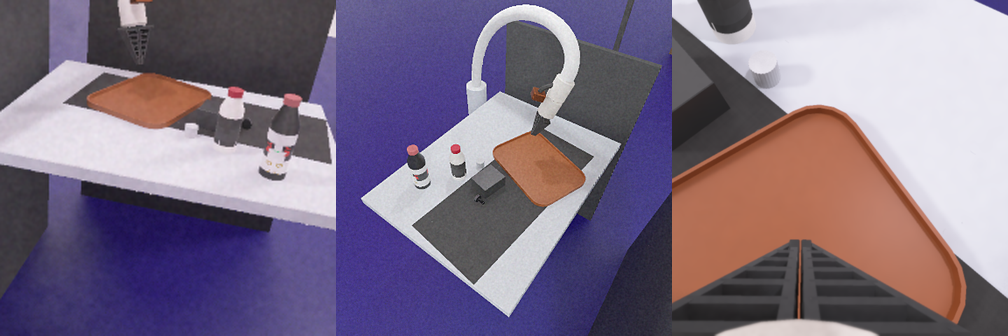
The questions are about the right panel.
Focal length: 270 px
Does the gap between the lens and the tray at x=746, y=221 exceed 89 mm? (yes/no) Yes
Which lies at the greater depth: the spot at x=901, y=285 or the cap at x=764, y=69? The cap at x=764, y=69
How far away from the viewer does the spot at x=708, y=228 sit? ~216 mm
